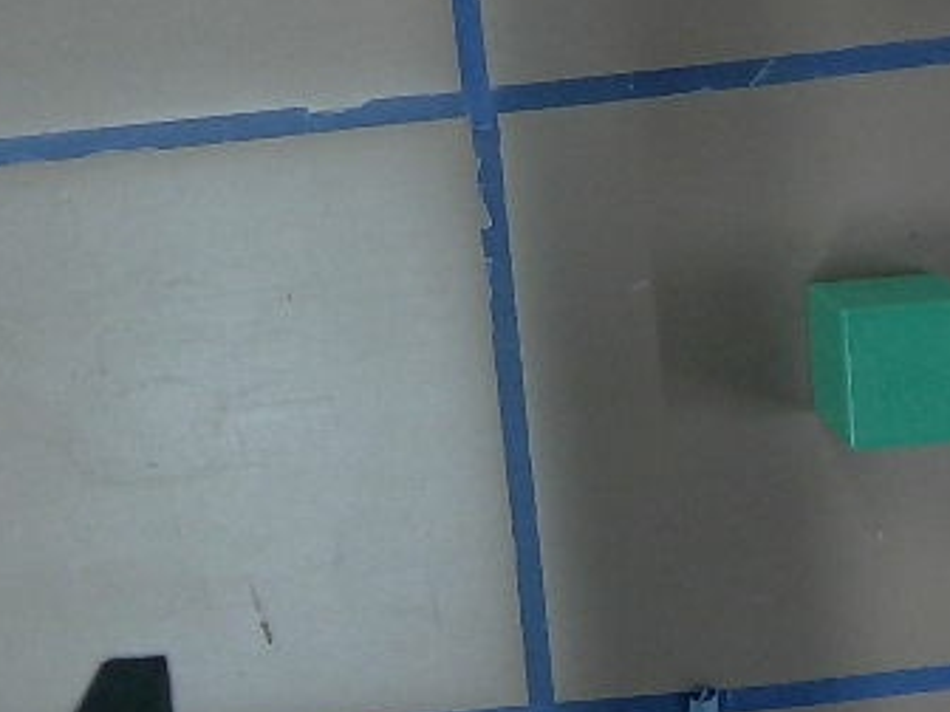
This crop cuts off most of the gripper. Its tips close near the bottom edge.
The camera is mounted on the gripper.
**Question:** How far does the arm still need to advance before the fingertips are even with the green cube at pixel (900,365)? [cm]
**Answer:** 27.6 centimeters

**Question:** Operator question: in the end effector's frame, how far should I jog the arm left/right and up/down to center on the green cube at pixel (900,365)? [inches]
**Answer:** Right 5.2 inches and down 1.0 inches

